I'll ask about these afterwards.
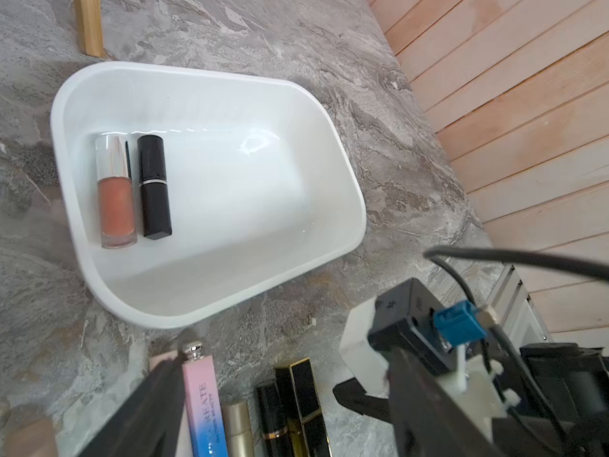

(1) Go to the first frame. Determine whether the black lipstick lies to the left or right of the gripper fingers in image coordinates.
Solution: Left
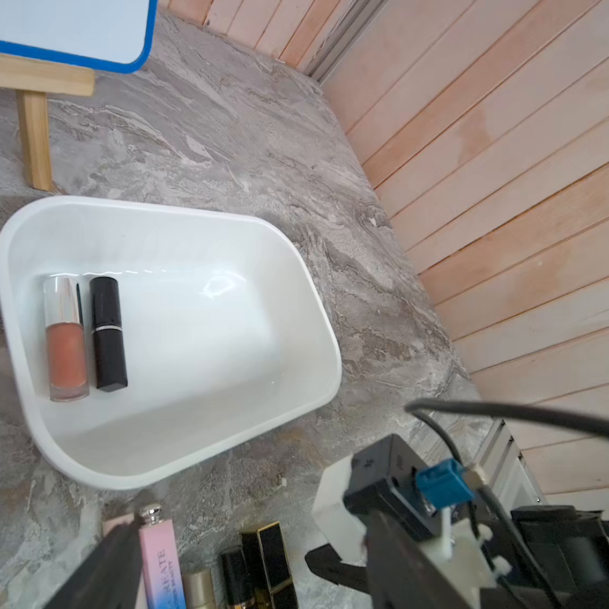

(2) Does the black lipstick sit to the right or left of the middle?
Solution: Left
